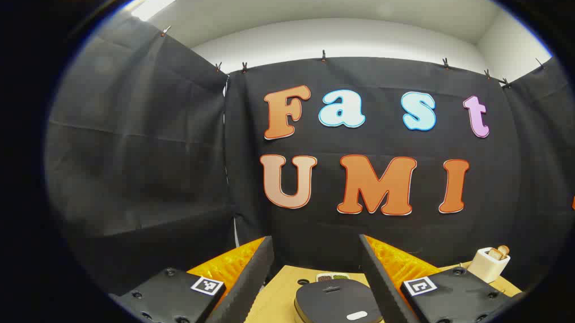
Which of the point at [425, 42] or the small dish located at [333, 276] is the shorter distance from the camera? The small dish located at [333, 276]
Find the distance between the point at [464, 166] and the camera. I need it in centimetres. 56.0cm
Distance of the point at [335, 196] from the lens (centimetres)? 77.4cm
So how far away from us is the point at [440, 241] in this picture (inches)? 22.3in
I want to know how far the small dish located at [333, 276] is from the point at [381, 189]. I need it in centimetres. 52.6cm
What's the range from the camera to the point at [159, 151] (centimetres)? 60.6cm
